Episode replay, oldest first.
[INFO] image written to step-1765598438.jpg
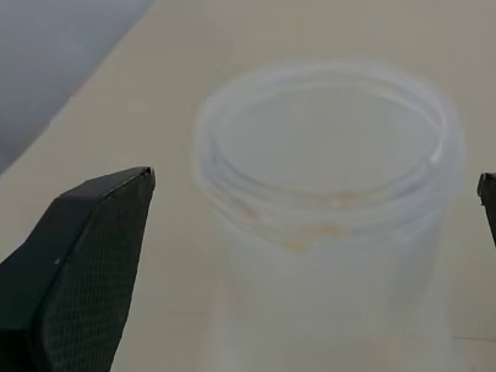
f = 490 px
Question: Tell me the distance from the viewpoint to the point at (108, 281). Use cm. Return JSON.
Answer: {"result_cm": 8}

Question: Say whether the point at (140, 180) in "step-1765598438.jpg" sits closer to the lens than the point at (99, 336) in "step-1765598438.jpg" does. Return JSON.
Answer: {"result": false}

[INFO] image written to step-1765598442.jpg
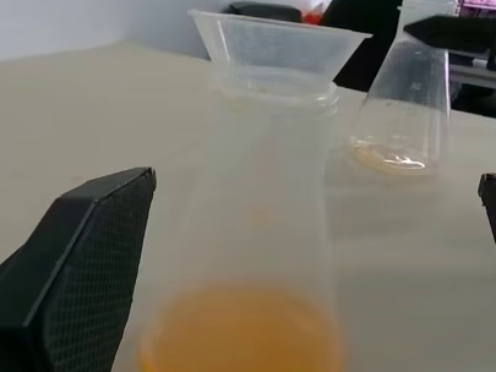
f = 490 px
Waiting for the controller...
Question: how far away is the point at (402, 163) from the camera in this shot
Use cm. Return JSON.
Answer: {"result_cm": 43}

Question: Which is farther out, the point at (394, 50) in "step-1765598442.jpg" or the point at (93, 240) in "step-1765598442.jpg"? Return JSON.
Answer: {"result": "point at (394, 50) in \"step-1765598442.jpg\""}

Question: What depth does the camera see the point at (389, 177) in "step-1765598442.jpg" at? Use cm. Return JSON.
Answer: {"result_cm": 45}

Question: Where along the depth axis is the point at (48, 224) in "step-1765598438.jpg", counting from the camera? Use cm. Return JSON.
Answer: {"result_cm": 7}

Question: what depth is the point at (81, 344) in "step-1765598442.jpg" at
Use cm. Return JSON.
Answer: {"result_cm": 7}

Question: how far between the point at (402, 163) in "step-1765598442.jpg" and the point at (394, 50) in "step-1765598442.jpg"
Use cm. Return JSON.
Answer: {"result_cm": 11}

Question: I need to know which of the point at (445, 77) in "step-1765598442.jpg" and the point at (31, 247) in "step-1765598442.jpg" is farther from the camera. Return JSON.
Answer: {"result": "point at (445, 77) in \"step-1765598442.jpg\""}

